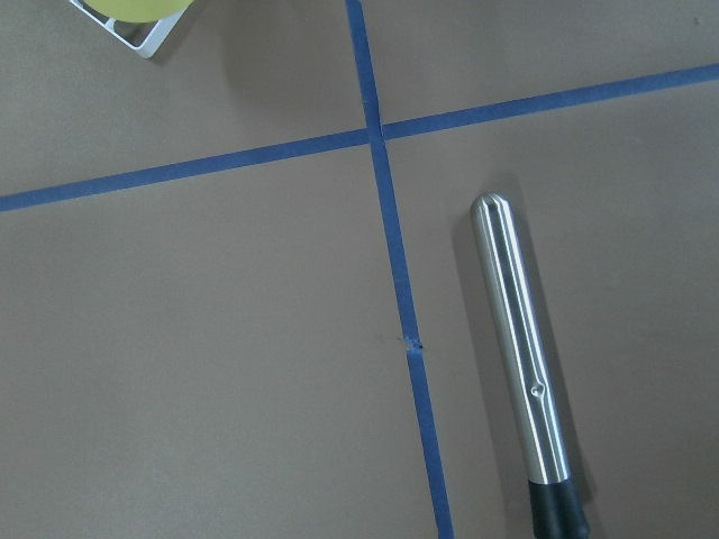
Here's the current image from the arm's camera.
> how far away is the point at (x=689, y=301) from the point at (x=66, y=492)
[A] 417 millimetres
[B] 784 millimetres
A
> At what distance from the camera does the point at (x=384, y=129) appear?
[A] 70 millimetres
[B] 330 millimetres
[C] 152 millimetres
B
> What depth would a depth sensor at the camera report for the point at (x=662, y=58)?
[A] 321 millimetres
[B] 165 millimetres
A
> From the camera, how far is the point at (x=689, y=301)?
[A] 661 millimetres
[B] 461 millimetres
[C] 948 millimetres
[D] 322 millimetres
D
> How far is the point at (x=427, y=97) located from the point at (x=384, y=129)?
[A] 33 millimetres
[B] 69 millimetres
A
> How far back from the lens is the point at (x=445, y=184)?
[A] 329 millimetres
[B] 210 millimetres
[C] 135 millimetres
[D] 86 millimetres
A
